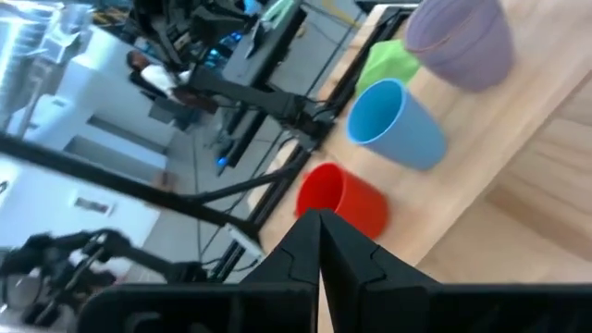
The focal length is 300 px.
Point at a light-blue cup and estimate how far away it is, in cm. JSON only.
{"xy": [393, 128], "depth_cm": 28.9}
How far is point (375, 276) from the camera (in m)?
0.061
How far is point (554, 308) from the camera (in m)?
0.037
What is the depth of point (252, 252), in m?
0.854
